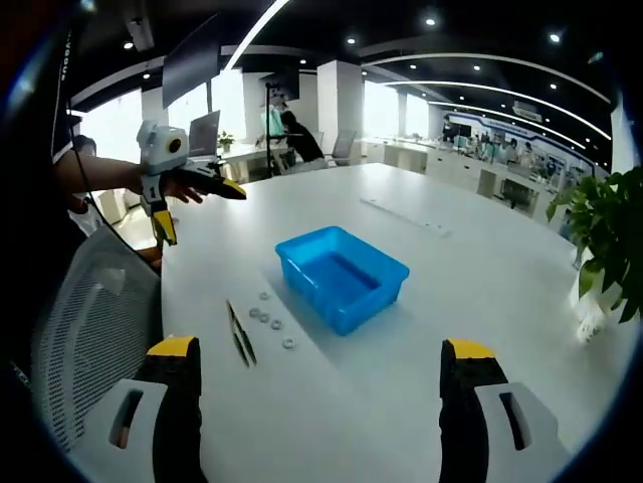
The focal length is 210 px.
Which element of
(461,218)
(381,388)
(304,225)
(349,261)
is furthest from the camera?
(461,218)

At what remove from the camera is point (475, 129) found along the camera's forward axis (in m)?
3.617

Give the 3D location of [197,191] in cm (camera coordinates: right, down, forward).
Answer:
(-20.5, -8.9, 29.4)

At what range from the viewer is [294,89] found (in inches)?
59.15

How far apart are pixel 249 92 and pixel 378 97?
2.766 m

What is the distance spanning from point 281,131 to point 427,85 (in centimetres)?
469.3

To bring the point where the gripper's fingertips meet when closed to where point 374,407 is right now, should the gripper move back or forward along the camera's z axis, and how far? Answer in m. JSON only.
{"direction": "forward", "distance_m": 0.034}

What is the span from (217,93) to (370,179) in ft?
12.308

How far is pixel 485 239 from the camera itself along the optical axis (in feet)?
1.422

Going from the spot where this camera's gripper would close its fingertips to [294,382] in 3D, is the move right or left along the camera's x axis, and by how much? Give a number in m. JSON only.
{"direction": "left", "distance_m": 0.034}

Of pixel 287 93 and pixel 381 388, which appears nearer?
pixel 381 388

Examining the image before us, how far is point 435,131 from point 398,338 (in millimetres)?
6251

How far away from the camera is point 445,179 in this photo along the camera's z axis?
7.449 ft

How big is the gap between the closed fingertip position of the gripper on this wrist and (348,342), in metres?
0.121

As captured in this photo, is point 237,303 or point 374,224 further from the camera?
point 374,224

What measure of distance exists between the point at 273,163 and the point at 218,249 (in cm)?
216.7

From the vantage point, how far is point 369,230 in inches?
18.57

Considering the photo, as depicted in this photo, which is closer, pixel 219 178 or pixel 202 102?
pixel 219 178

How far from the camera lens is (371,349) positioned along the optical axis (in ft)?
0.726

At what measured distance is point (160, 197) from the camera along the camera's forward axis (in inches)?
8.86

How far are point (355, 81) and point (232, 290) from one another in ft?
15.092

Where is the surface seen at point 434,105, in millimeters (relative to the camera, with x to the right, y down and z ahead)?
(3054, -3885, 4309)

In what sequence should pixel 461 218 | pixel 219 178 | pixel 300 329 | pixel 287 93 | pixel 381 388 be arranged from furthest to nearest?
pixel 287 93
pixel 461 218
pixel 219 178
pixel 300 329
pixel 381 388

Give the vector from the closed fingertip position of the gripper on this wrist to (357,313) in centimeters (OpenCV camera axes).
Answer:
(3.3, 1.3, 10.0)

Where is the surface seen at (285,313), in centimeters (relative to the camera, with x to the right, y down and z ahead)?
(-5.1, 9.0, 27.2)

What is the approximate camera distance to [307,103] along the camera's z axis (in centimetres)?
354.9

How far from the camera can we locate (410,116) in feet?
14.286
